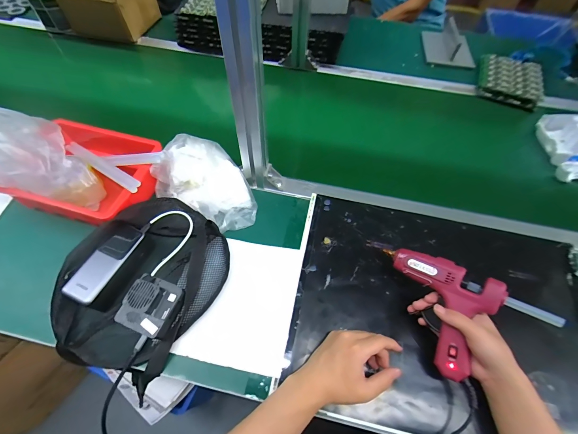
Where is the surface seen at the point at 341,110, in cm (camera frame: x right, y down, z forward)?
(16.8, -34.1, 86.7)

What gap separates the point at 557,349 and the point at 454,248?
199 millimetres

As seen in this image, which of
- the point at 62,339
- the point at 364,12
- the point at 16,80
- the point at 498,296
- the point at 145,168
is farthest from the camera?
the point at 364,12

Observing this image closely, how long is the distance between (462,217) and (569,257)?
20.0 cm

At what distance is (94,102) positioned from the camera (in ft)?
3.124

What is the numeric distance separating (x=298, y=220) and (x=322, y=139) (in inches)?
21.25

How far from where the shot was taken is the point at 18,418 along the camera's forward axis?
0.860 meters

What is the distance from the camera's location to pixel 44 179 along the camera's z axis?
1.529 feet

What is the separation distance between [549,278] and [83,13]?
1.315 m

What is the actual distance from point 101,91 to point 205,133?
372 mm

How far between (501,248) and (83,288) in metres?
0.710

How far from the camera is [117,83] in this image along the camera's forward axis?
0.940 metres

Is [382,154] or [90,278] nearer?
[90,278]

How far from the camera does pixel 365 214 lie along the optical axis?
21.00 inches

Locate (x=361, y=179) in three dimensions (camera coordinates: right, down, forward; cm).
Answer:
(25.5, -13.3, 94.7)

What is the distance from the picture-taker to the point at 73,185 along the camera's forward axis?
0.466 meters

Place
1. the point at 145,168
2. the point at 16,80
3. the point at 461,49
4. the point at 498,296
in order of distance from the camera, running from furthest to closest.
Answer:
the point at 16,80, the point at 461,49, the point at 145,168, the point at 498,296

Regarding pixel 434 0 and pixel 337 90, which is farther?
pixel 434 0

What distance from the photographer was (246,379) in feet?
1.273

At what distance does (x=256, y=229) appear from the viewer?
1.684 feet

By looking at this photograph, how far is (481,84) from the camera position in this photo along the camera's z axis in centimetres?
72.7

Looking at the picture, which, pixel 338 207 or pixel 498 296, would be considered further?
pixel 338 207

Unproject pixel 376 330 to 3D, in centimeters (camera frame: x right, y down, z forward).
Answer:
(13.7, 17.7, 42.2)
